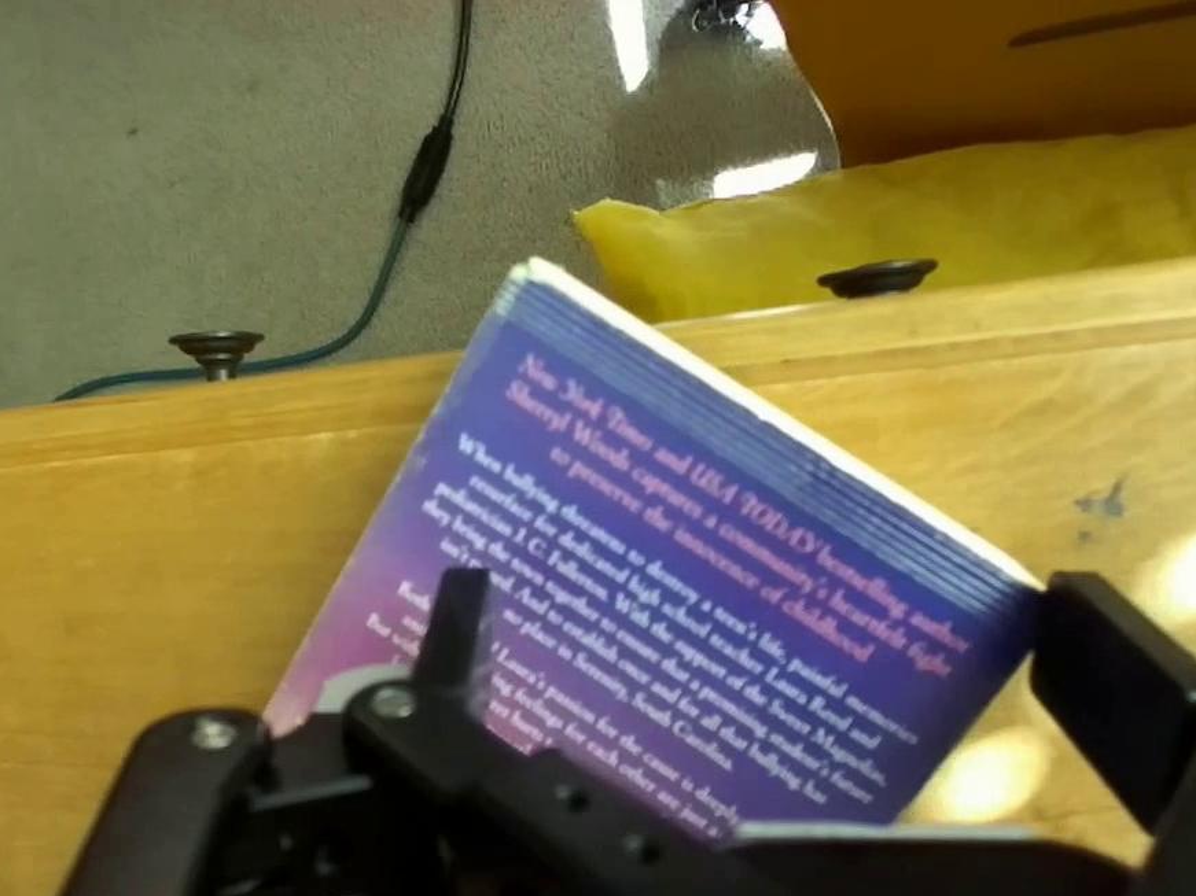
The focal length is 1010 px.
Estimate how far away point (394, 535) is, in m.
0.170
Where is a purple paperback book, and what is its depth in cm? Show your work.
Position in the image: (764, 622)
Opposite edges: (391, 487), (923, 784)
Apparent span = √((923 − 391)² + (784 − 487)²) = 609 px
True span ≈ 10.0 cm
Distance = focal length × true span / apparent span = 1010 × 10.0 / 609 = 16.6 cm
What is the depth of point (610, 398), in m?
0.160
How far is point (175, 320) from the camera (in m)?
1.085
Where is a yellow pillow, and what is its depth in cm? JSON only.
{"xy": [1020, 210], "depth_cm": 44.6}
